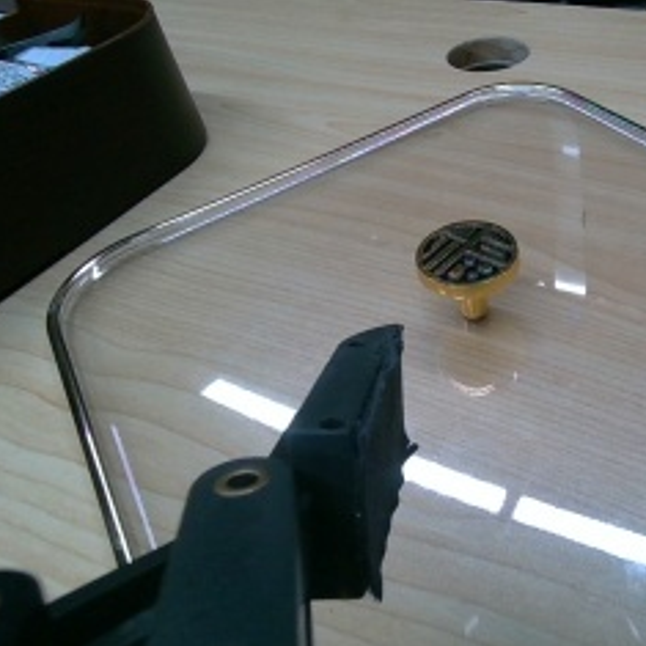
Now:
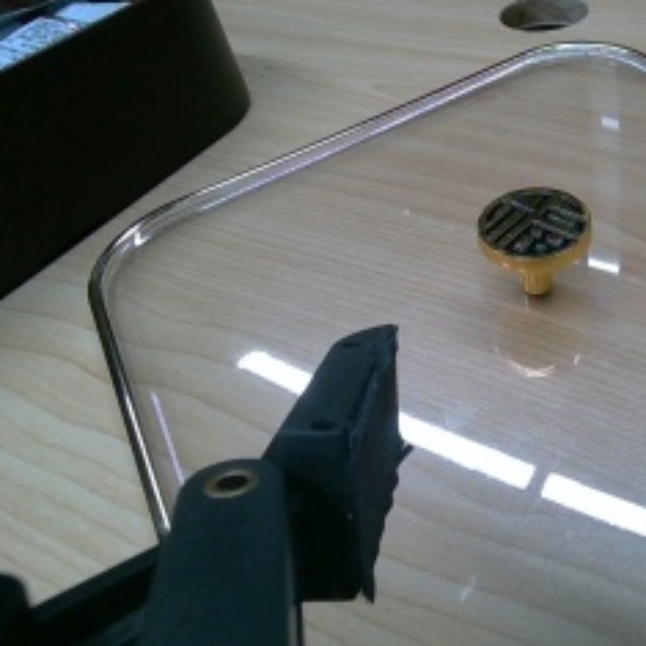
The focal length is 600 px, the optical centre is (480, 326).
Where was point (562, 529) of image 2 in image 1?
[492, 530]
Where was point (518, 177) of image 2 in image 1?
[460, 210]
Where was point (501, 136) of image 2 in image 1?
[445, 171]
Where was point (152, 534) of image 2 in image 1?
[110, 554]
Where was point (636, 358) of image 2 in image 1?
[563, 375]
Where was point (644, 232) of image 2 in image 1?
[574, 259]
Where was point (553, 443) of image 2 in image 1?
[487, 454]
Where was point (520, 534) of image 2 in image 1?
[455, 537]
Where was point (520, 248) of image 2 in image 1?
[454, 277]
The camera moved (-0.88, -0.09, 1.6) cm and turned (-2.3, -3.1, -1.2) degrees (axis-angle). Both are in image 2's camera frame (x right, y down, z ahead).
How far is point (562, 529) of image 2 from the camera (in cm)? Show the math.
Same point in image 1: (492, 530)
Lens distortion: small
Without the rotation = (492, 530) rotated by (2.3, 3.1, 1.2) degrees = (520, 504)
Disparity in x = 520 - 562 = -42 px
Pixels from centre = 520 - 480 = 40 px
Depth = (focal length · move right - pixels from centre · move ahead) / disparity = (600 · (-0.88) - 40 · 1.6) / (-42) = (-528 - 64) / (-42) = -592 / (-42) = 14.1 cm
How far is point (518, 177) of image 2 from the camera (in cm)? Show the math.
Same point in image 1: (460, 210)
Lens distortion: small
Without the rotation = (460, 210) rotated by (2.3, 3.1, 1.2) degrees = (495, 185)
Disparity in x = 495 - 518 = -23 px
Pixels from centre = 495 - 480 = 15 px
Depth = (focal length · move right - pixels from centre · move ahead) / disparity = (600 · (-0.88) - 15 · 1.6) / (-23) = (-528 - 24) / (-23) = -552 / (-23) = 24.0 cm
